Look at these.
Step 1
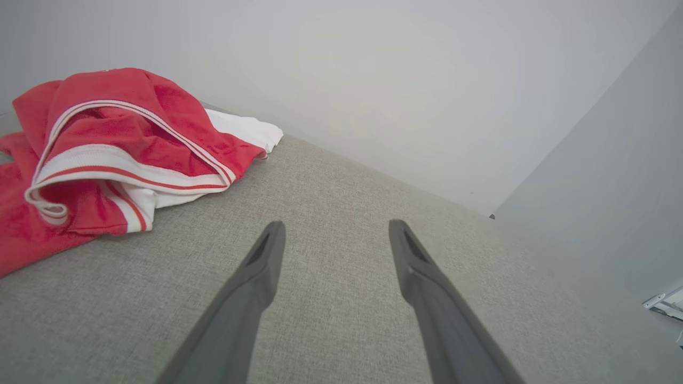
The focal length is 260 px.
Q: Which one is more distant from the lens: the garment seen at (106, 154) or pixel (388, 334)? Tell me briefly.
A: Pixel (388, 334) is the more distant one.
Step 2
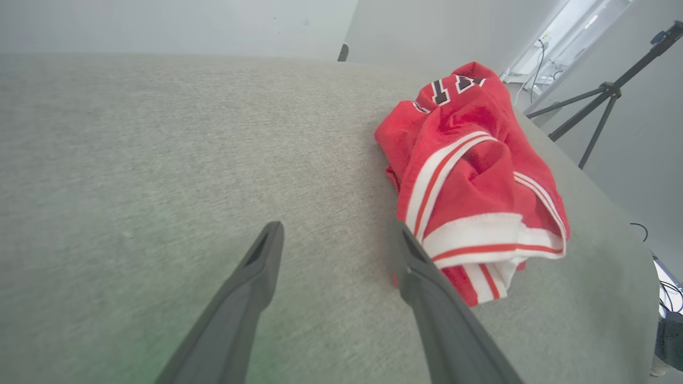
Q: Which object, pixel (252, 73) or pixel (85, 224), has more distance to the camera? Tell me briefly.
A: Pixel (252, 73) lies farther out.
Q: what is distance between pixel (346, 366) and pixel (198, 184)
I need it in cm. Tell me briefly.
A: ~12.8 centimeters
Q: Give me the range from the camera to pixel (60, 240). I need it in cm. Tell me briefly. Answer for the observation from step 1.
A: Depth: 16.6 centimeters.
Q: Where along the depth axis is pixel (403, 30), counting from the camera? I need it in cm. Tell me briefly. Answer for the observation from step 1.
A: About 51.1 centimeters.
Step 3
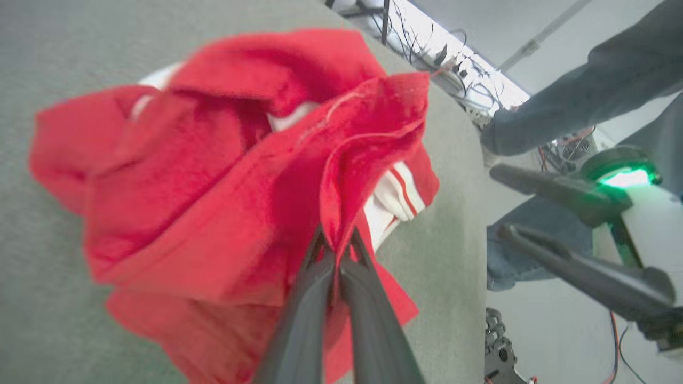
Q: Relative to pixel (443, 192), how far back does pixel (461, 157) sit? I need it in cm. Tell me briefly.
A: Pixel (461, 157) sits 4.9 centimeters further back.
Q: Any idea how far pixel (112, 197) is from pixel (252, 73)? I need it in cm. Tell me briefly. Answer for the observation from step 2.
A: Around 17.1 centimeters.
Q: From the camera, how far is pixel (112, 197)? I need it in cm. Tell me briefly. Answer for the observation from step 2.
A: 13.3 centimeters.
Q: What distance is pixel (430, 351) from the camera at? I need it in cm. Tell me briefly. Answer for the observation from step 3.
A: Pixel (430, 351) sits about 20.3 centimeters away.
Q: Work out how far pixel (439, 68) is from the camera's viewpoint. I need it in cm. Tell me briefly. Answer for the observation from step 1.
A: Close to 55.2 centimeters.
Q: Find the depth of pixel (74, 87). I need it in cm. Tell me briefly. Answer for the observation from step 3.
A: Its depth is about 16.9 centimeters.
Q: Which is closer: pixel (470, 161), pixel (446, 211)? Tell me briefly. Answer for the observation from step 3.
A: It's pixel (446, 211).
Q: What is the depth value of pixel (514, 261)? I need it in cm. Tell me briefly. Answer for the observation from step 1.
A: Pixel (514, 261) sits about 33.5 centimeters away.
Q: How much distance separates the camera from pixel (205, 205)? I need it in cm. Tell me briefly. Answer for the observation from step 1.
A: It's about 23.8 centimeters away.
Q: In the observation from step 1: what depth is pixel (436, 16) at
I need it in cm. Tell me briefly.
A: The camera is 49.5 centimeters from pixel (436, 16).
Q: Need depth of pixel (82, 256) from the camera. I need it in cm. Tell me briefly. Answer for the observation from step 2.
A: About 11.3 centimeters from the camera.
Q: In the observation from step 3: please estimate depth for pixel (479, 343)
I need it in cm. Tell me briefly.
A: Estimated at 23.6 centimeters.
